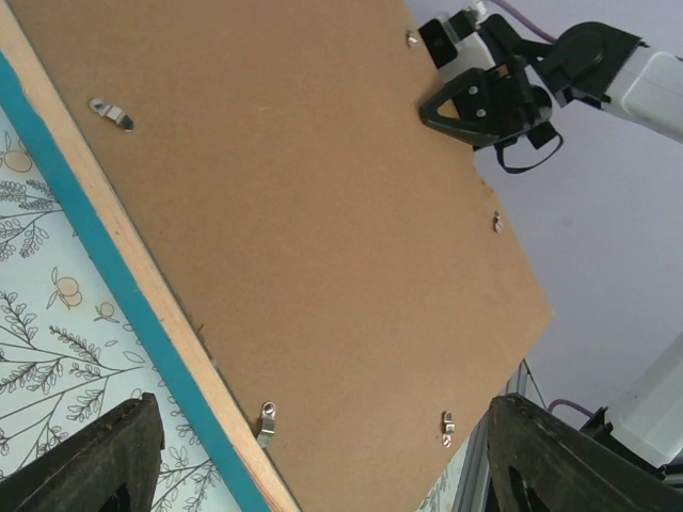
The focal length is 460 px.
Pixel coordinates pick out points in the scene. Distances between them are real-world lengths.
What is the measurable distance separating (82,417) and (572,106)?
69.8 cm

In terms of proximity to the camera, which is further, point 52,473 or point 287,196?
point 287,196

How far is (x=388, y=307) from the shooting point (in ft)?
1.03

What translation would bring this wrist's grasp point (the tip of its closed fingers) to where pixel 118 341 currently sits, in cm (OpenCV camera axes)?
(-10.0, 0.6, 11.3)

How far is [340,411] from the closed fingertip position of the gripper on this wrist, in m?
0.18

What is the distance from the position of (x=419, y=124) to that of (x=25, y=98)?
0.28 metres

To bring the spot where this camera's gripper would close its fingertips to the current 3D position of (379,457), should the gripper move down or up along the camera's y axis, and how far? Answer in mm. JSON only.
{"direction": "down", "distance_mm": 88}

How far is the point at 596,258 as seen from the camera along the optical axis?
718mm

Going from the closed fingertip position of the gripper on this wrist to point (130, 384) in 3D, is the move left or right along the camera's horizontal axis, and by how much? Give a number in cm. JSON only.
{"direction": "left", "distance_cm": 9.3}

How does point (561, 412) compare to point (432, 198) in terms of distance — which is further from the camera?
point (561, 412)

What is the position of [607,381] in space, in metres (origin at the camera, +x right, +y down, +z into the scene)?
(0.435, 0.206, 0.778)

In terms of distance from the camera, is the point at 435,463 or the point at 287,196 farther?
the point at 435,463

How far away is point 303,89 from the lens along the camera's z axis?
0.30 meters

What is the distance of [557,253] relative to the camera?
73.5 cm

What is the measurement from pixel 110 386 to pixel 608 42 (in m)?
0.48

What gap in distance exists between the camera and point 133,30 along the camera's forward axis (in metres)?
0.23

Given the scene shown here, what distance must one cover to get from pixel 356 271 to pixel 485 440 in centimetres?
33.5

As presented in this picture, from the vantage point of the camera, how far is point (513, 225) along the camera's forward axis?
0.74 m

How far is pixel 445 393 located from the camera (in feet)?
1.09

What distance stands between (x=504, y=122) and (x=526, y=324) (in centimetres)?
18.2

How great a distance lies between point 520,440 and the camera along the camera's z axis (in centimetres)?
8.1

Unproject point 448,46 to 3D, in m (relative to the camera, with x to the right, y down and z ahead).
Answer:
(0.097, -0.192, 0.426)

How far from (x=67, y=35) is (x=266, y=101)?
110 mm

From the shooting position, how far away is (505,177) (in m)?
0.73

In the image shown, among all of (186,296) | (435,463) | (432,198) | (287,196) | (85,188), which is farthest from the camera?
(432,198)

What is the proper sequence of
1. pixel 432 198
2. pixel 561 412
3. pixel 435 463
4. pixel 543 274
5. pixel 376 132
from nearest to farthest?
pixel 435 463 < pixel 376 132 < pixel 432 198 < pixel 543 274 < pixel 561 412

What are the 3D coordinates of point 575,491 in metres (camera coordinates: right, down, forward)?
(0.032, 0.032, 0.065)
